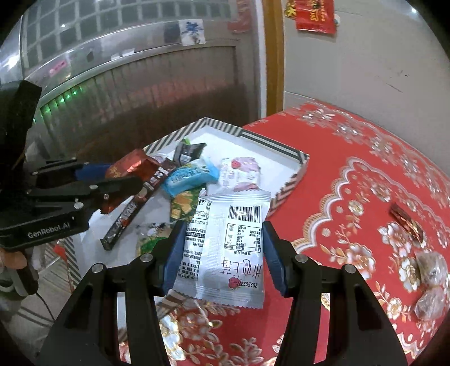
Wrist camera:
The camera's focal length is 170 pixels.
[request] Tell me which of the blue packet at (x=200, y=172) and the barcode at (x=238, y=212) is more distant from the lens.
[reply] The blue packet
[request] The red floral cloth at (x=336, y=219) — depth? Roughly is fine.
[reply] About 18 centimeters
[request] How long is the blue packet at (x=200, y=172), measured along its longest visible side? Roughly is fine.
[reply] About 8 centimeters
